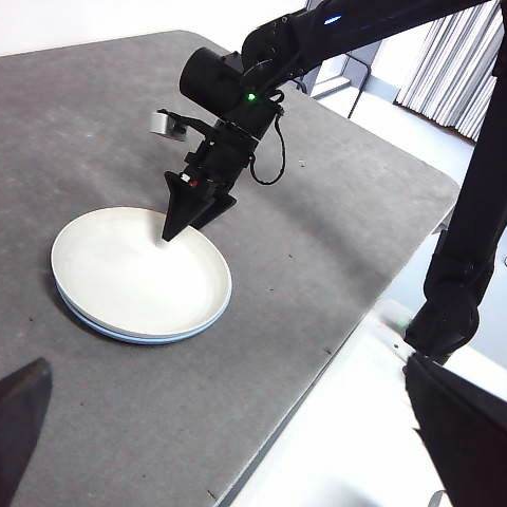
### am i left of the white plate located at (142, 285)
no

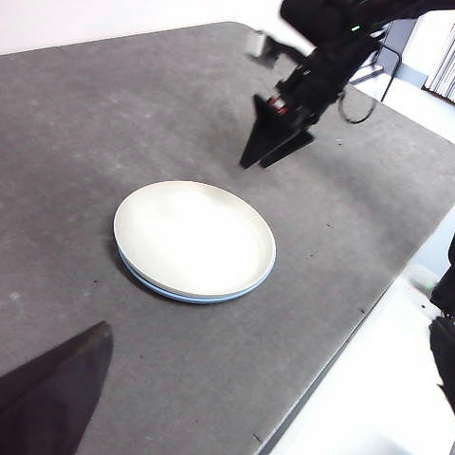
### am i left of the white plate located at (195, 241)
no

